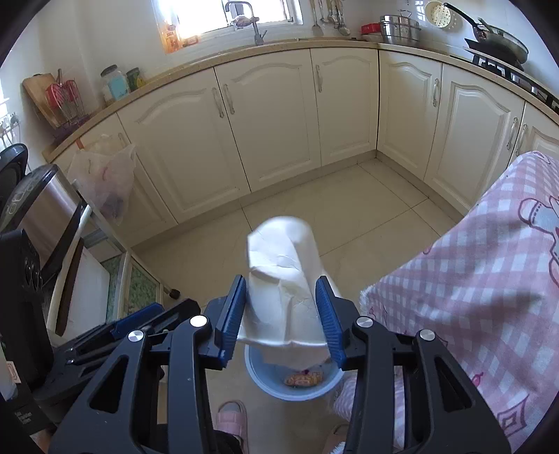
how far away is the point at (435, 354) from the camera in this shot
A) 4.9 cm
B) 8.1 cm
A
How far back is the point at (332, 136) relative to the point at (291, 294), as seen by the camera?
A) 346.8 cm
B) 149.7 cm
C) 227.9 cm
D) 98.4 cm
D
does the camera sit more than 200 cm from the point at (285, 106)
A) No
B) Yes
A
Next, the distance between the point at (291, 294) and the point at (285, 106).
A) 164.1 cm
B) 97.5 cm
B
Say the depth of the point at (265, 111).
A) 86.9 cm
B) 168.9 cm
A
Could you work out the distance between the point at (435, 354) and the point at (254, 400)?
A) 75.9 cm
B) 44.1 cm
A
